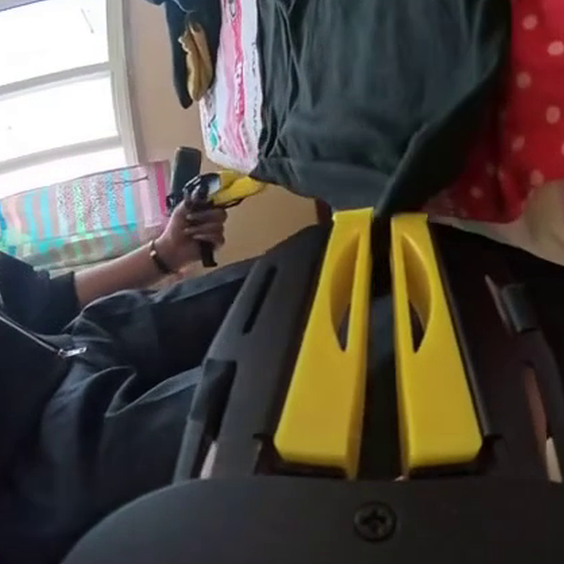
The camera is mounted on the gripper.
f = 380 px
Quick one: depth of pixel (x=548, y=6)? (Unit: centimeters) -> 9.0 centimeters
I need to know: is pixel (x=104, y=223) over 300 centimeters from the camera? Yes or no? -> No
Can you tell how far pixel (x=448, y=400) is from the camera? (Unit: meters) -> 0.065 meters
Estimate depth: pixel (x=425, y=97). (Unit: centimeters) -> 17.1 centimeters
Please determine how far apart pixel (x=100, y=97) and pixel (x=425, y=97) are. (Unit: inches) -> 62.5 inches
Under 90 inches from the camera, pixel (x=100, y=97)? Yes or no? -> Yes
